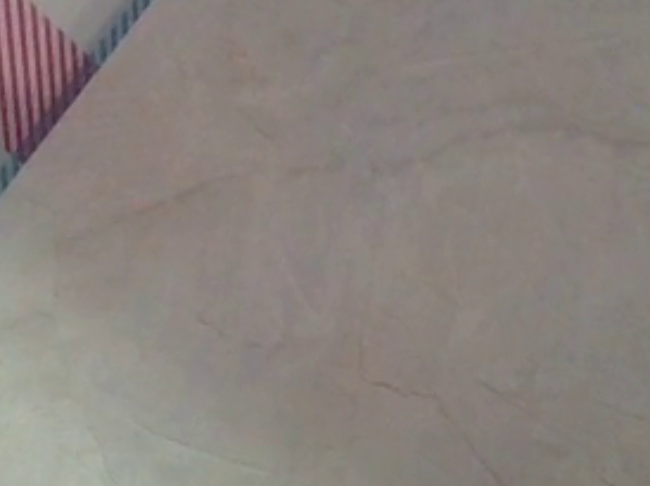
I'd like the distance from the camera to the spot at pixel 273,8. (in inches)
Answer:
Roughly 21 inches from the viewpoint.
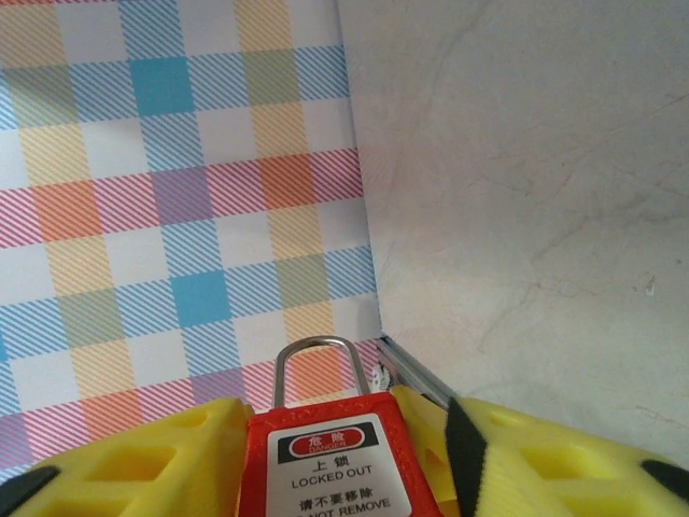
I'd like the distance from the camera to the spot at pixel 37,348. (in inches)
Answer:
Roughly 26 inches from the viewpoint.
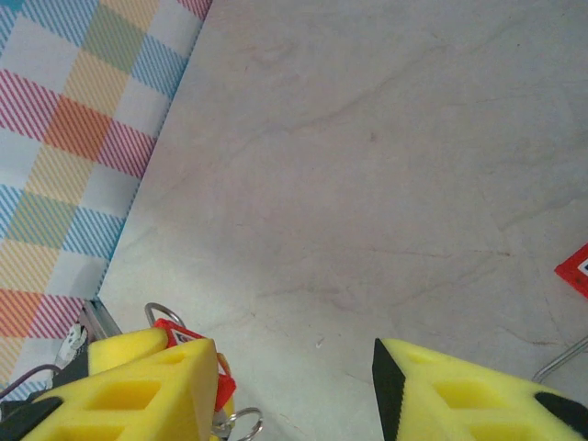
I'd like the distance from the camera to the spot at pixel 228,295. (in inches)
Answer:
Roughly 16 inches from the viewpoint.
